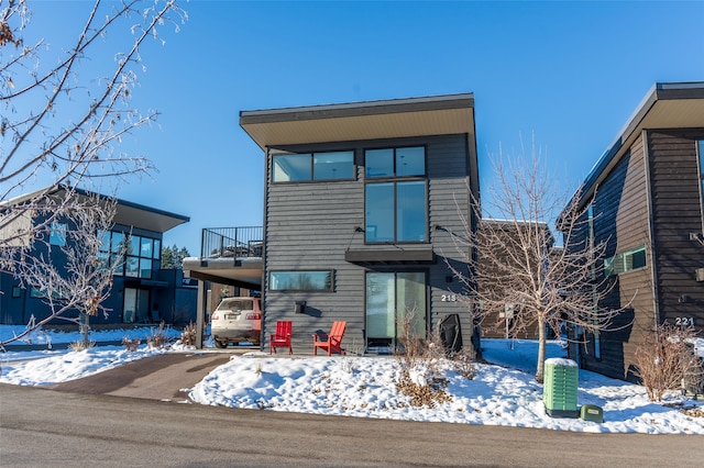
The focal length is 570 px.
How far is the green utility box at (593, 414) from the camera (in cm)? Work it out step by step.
Edge pixels: (579, 413), (603, 413)
True size ≈ 35.6 cm
Apparent size = 603 - 579 = 24 px
Depth = focal length · true size / apparent size = 570 · 35.6 / 24 = 845.5 cm
